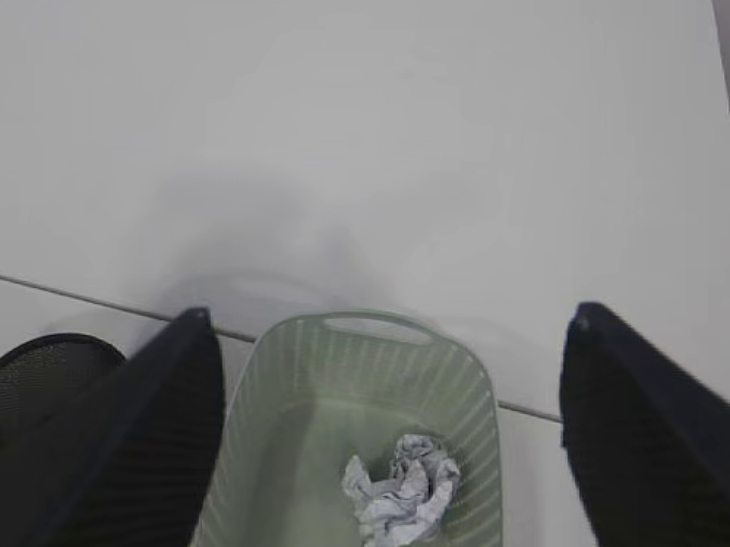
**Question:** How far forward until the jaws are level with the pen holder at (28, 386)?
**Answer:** 220 millimeters forward.

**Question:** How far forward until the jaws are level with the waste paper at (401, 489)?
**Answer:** 200 millimeters forward.

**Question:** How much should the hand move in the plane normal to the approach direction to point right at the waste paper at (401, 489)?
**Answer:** Move the gripper 10 millimeters right and 261 millimeters down.

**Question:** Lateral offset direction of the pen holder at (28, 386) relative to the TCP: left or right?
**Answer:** Left, I think.

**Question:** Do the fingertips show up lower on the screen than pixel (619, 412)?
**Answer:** No.

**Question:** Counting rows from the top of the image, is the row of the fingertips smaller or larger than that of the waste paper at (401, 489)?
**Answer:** The row number is smaller for the fingertips.

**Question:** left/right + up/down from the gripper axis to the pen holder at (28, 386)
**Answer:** To line the gripper up with the pen holder at (28, 386) in its own frame, it should move 195 millimeters left and 198 millimeters down.

